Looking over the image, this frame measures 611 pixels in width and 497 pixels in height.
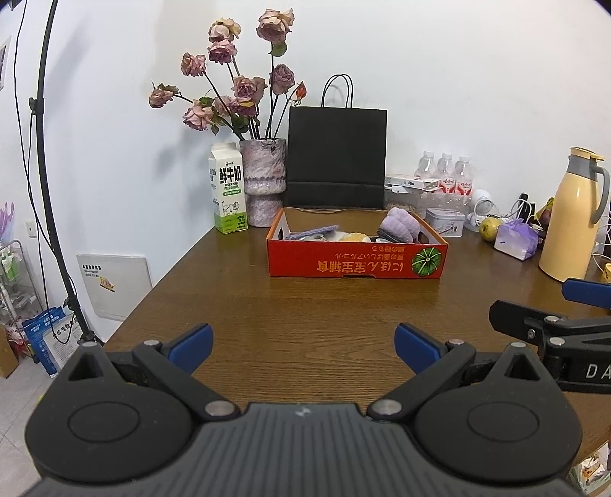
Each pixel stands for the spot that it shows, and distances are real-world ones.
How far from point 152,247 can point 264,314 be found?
767 millimetres

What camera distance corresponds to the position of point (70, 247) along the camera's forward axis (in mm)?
995

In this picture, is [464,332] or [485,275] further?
[485,275]

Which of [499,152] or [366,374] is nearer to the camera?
[366,374]

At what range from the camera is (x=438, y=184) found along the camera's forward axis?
772 mm

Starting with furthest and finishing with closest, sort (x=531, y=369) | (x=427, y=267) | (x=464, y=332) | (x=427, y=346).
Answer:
(x=427, y=267) → (x=464, y=332) → (x=427, y=346) → (x=531, y=369)

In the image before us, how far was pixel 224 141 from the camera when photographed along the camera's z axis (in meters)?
0.812

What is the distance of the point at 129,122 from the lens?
0.785 metres

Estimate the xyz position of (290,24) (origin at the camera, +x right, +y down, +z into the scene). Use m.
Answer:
(-0.029, -0.478, 0.449)

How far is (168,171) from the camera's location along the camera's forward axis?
854 mm

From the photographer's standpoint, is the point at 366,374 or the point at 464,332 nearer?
the point at 366,374

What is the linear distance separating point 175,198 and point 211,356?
2.377 ft

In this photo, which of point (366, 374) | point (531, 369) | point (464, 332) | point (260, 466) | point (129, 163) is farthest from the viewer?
point (129, 163)

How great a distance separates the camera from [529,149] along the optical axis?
729 millimetres

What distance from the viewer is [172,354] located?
9.8 cm

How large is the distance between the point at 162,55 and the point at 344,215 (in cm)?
80.4

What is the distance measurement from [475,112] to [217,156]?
0.798 meters

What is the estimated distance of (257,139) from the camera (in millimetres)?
685

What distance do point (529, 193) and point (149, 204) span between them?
1.392 metres

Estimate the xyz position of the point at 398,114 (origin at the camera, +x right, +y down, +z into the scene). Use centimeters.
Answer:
(28.1, -41.9, 74.7)

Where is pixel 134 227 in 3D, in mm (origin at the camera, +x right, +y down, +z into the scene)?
(-642, -104, 941)

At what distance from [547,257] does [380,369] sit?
0.557 m

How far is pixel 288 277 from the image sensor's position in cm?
52.2
